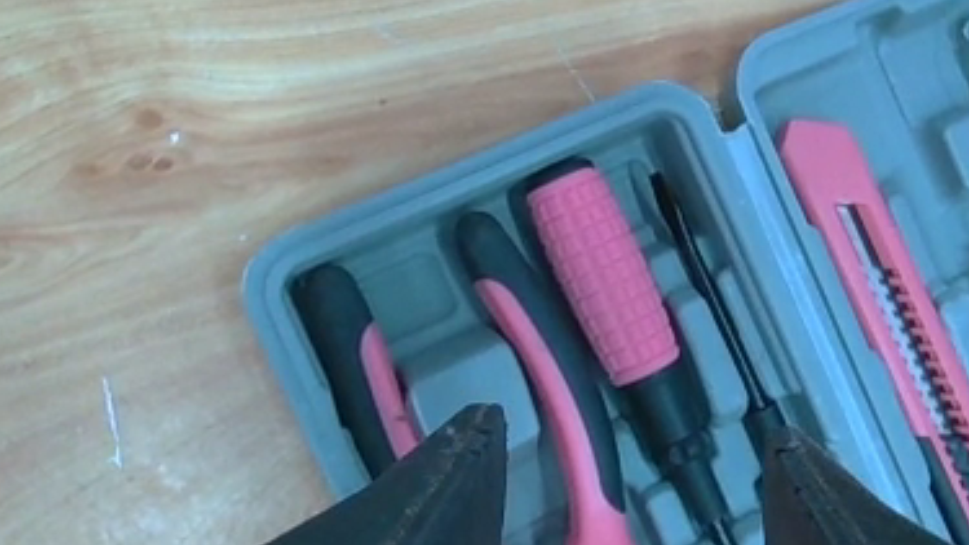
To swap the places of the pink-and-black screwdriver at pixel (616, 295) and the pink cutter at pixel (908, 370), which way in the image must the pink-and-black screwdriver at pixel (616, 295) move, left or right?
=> right
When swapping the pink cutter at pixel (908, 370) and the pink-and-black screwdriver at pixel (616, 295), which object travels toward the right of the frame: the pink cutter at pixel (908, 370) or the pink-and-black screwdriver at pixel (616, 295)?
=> the pink-and-black screwdriver
